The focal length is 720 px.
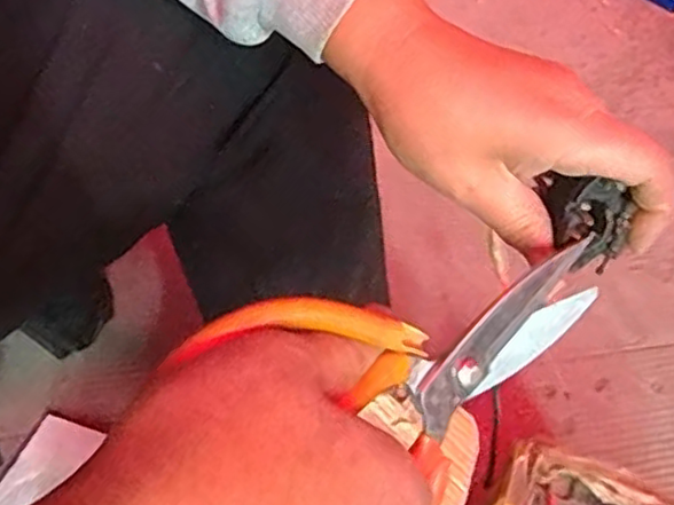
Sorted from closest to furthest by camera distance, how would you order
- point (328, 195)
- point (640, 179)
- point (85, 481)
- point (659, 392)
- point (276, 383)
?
point (85, 481), point (276, 383), point (640, 179), point (328, 195), point (659, 392)

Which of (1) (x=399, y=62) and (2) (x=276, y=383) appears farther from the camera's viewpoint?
(1) (x=399, y=62)

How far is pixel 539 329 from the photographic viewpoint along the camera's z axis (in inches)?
11.36

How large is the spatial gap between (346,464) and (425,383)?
7.3 centimetres

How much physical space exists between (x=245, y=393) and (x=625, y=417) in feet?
2.067

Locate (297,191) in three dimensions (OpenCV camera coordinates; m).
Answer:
(-0.023, -0.036, 0.424)

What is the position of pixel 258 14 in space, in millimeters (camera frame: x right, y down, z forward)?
(-34, -103, 303)

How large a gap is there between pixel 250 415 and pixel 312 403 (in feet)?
0.063

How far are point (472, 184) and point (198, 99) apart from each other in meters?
0.158

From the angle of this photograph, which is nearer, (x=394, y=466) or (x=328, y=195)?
(x=394, y=466)

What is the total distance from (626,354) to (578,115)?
56.0cm

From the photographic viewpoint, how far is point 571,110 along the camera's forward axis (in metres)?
0.270

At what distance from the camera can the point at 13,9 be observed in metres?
0.365

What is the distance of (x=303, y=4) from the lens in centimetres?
29.0

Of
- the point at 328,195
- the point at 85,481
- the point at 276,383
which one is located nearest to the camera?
the point at 85,481

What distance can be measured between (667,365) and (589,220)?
53.8 cm

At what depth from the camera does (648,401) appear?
73.2 cm

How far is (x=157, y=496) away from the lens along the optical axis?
157 millimetres

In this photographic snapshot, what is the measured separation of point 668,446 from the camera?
706 millimetres

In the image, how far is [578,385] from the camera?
2.424ft

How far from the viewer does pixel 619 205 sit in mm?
288

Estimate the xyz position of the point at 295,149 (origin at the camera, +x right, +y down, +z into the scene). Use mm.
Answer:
(-23, -58, 403)
